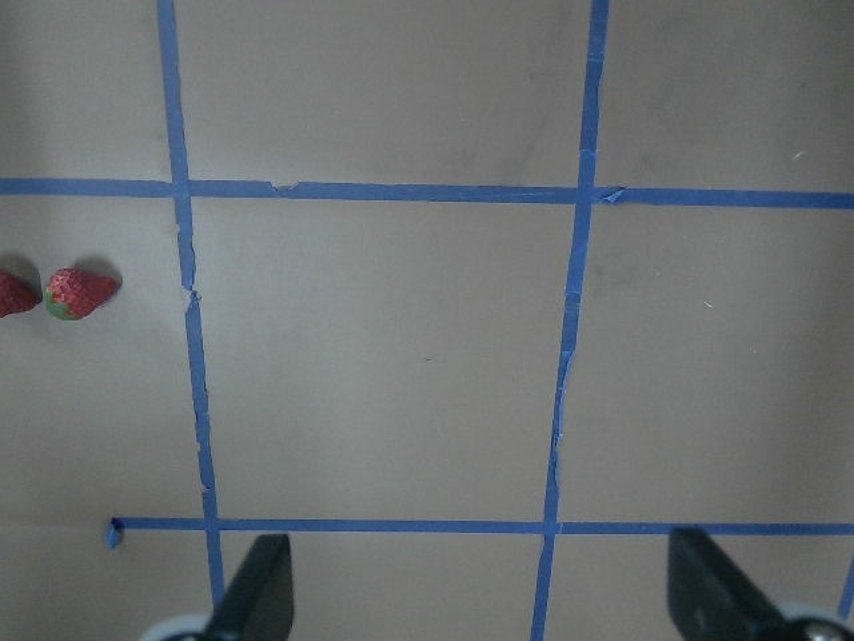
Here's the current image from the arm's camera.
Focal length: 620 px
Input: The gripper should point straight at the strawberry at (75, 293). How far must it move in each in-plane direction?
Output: Left: 222mm; up: 54mm
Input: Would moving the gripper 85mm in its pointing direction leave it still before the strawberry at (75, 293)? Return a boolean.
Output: True
